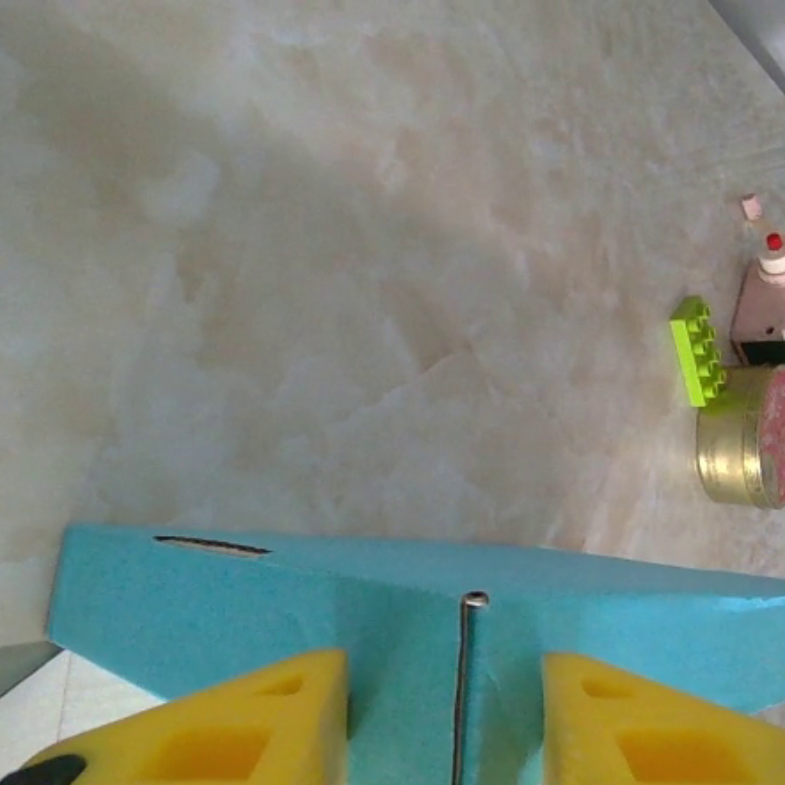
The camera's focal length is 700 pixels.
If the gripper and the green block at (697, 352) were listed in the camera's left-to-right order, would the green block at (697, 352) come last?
yes
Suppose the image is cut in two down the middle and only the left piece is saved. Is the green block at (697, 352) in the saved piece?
no
